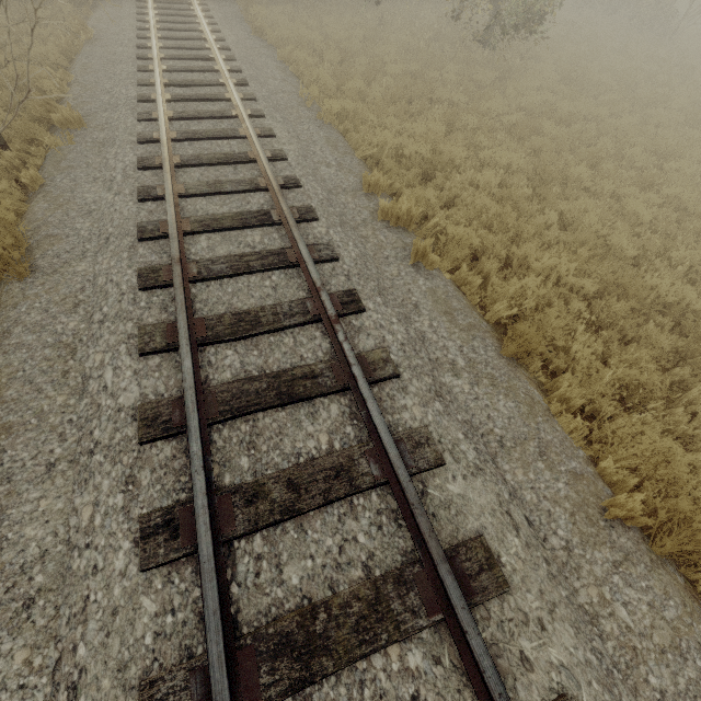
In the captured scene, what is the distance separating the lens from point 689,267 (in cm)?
653

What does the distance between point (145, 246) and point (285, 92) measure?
22.9ft

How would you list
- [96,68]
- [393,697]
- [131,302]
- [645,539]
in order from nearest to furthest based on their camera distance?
1. [393,697]
2. [645,539]
3. [131,302]
4. [96,68]

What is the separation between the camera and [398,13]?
16141 mm

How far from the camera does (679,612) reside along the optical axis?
2.79 m

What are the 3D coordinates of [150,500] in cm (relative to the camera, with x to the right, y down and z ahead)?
(-159, 119, 279)

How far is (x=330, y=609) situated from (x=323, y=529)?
1.70 feet

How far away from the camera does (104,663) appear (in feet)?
7.23

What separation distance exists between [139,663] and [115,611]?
1.19 feet

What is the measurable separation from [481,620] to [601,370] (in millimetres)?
3320

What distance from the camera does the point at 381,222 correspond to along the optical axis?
19.0ft

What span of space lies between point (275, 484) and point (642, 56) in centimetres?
2451

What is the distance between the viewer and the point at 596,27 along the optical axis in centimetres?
2061

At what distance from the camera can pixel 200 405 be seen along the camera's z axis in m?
3.24

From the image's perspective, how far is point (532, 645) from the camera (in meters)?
2.45

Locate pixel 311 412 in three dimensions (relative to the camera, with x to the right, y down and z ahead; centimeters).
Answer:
(-38, 60, 339)

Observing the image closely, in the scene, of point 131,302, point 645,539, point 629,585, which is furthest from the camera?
point 131,302

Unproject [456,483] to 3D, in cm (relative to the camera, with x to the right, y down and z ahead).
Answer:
(93, 117, 309)

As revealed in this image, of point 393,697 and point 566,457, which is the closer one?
point 393,697

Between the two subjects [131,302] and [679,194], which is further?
[679,194]

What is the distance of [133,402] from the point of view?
3279 mm

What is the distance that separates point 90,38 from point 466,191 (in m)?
12.0
